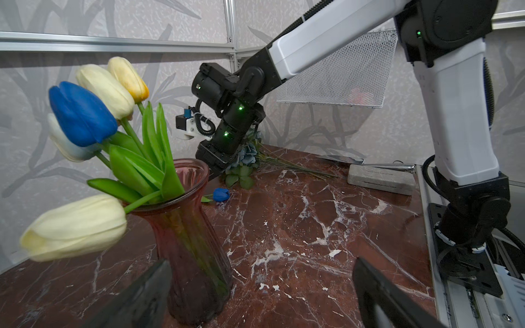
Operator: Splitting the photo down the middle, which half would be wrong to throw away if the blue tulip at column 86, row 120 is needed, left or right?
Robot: left
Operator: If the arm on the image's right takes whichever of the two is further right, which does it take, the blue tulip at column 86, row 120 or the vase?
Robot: the vase
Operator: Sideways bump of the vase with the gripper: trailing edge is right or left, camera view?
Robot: right
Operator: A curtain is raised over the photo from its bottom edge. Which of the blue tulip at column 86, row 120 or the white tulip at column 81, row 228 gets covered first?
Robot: the white tulip
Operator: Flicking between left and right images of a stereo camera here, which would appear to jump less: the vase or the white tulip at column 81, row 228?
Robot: the vase
